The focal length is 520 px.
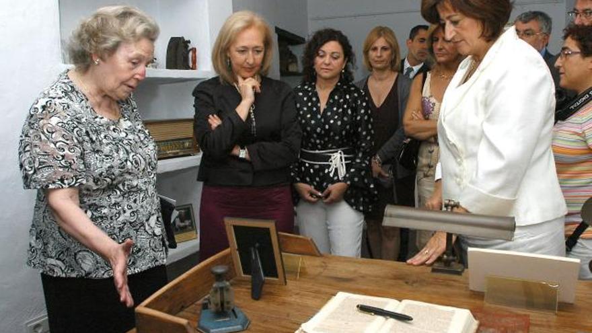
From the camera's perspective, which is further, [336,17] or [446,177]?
[336,17]

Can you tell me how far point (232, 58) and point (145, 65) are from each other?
70 centimetres

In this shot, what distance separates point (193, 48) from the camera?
126 inches

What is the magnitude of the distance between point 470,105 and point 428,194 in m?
1.17

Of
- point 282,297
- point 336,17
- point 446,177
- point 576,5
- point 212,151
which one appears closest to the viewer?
point 282,297

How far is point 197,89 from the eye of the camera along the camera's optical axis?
2318 millimetres

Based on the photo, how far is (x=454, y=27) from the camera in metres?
1.58

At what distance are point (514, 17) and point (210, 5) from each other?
4.03m

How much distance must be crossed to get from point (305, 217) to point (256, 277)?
4.10ft

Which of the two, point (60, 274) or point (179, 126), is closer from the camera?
point (60, 274)

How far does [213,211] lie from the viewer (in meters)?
2.27

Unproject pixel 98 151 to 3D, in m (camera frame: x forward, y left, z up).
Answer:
(1.52, 0.57, 0.04)

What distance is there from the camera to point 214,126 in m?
2.19

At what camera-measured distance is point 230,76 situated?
231 cm

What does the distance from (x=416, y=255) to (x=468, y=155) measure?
34 centimetres

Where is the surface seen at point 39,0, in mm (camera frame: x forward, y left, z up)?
(2178, 1069, 692)

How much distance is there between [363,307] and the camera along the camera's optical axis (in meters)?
1.22

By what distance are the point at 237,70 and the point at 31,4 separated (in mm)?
878

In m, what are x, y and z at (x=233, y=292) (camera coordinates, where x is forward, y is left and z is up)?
(1.27, 0.15, -0.31)

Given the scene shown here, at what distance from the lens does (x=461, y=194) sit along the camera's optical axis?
1.55 meters

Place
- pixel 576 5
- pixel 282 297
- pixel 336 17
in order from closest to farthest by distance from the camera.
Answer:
pixel 282 297
pixel 576 5
pixel 336 17

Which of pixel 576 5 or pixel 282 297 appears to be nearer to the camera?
pixel 282 297

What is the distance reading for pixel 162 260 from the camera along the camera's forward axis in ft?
5.69
